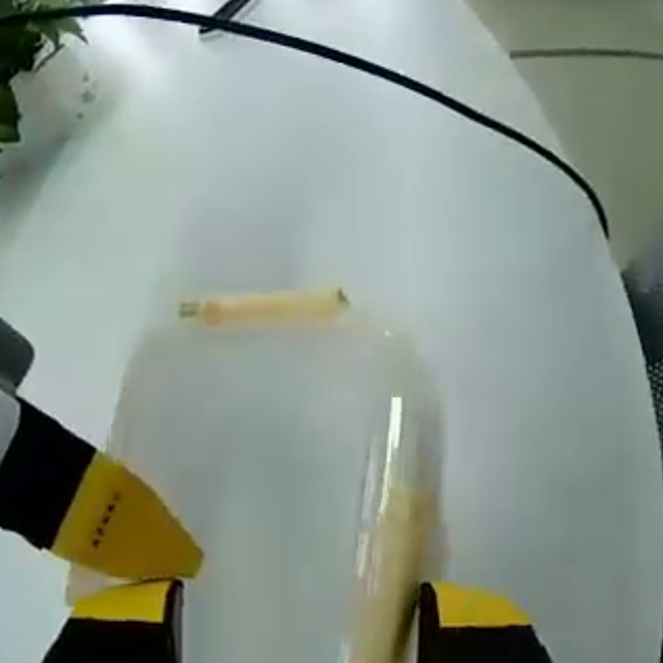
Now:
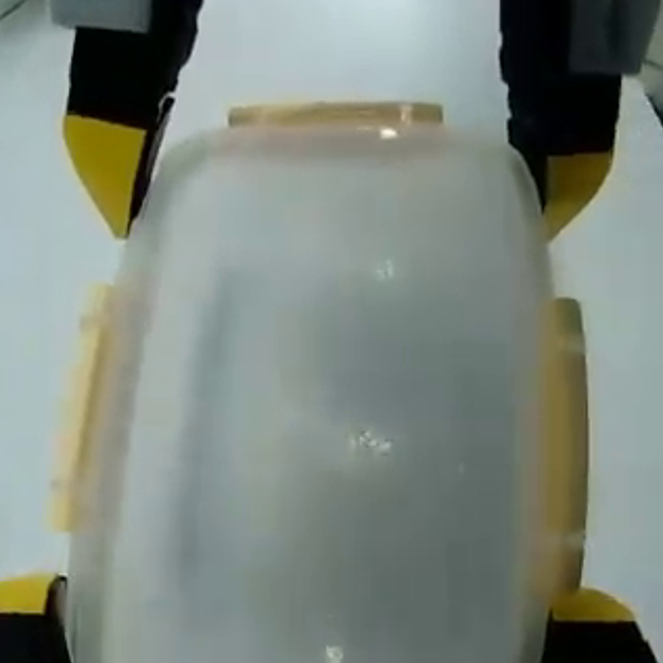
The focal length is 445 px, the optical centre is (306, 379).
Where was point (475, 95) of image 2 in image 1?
[359, 394]
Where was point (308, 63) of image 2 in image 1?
[193, 363]
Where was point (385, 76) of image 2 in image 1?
[263, 380]
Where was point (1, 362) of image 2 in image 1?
[24, 646]
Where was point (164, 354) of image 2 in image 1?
out of view
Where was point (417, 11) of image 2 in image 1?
[309, 228]
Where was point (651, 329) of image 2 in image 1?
out of view
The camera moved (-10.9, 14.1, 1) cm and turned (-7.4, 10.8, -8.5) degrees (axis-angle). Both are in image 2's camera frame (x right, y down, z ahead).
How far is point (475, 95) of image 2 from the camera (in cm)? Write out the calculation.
In image 1: (359, 394)
Lens distortion: too large to triangulate
Depth ≈ 19.9 cm
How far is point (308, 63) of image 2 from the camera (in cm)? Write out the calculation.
In image 1: (193, 363)
Lens distortion: too large to triangulate
Depth ≈ 22.4 cm
